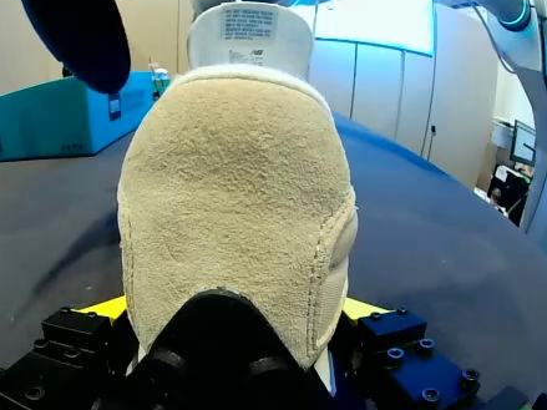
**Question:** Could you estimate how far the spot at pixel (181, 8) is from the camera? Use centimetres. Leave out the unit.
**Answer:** 185.8

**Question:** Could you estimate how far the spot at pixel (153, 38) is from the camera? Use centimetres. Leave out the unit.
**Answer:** 200.7

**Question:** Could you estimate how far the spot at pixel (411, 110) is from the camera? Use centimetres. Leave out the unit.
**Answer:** 205.0

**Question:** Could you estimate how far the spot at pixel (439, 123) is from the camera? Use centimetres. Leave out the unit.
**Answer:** 201.9

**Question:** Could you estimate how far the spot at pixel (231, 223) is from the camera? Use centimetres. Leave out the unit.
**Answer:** 7.0

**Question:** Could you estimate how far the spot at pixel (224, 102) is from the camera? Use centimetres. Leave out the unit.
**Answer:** 6.5

